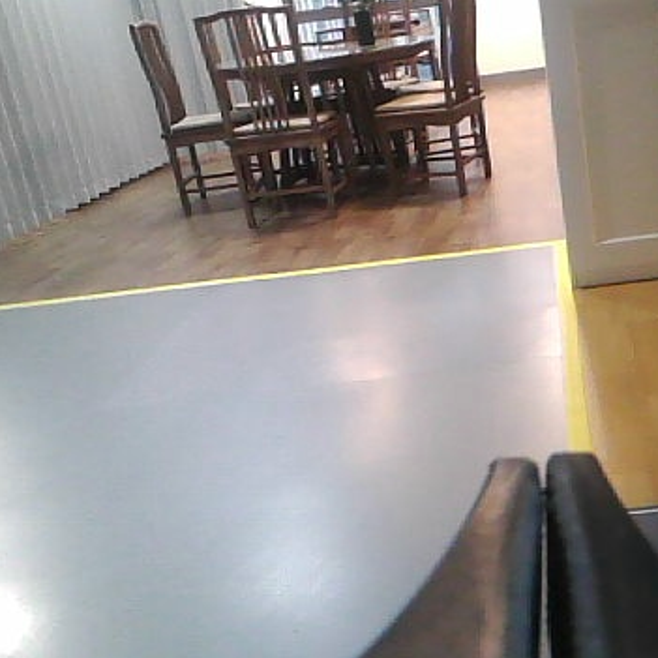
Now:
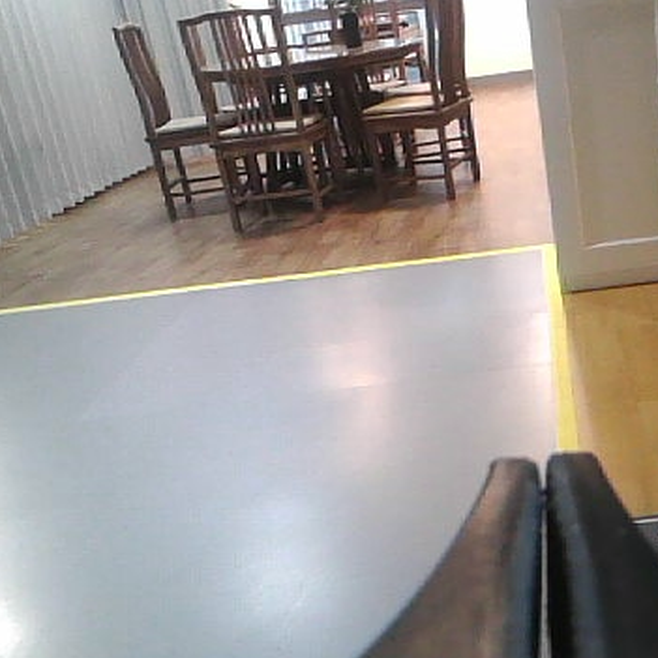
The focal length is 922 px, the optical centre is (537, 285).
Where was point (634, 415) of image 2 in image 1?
[644, 408]
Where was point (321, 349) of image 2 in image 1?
[334, 343]
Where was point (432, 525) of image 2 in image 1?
[444, 514]
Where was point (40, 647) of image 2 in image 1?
[60, 631]
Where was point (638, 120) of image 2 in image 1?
[649, 117]
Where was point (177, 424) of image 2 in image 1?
[192, 415]
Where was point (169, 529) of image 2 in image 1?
[186, 517]
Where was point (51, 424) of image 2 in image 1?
[69, 415]
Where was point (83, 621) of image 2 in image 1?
[102, 606]
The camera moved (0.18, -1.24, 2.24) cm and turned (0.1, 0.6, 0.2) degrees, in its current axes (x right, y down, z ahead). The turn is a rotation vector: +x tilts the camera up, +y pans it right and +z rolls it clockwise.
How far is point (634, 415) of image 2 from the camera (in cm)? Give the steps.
In image 1: (644, 408)
Lens distortion: small
Corrected for the turn = (644, 408) rotated by (-0.1, -0.6, -0.2) degrees = (635, 409)
Shift in y = 409 − 415 = -6 px, too small to triangulate
Depth by eye ≈ 217.4 cm
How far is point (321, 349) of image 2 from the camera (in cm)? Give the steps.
In image 1: (334, 343)
Lens distortion: small
Corrected for the turn = (334, 343) rotated by (-0.1, -0.6, -0.2) degrees = (324, 345)
Shift in y = 345 − 349 = -4 px, too small to triangulate
Depth by eye ≈ 279.0 cm
